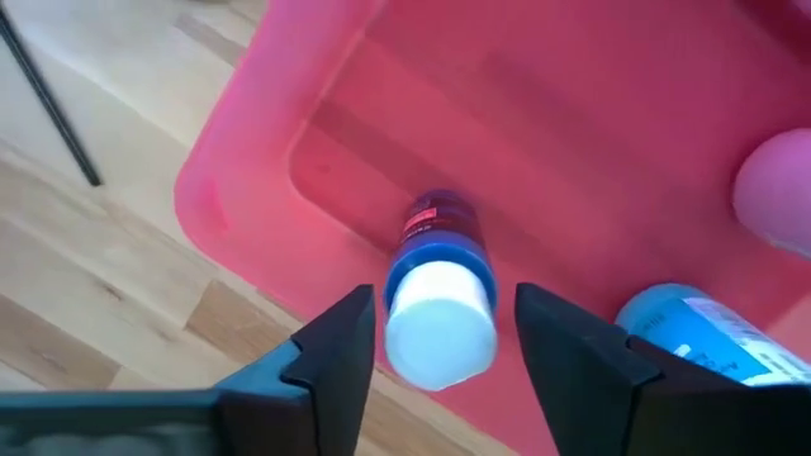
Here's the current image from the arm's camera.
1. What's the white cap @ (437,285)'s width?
roughly 2.5 centimeters
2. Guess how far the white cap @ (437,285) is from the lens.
Around 9.7 centimeters.
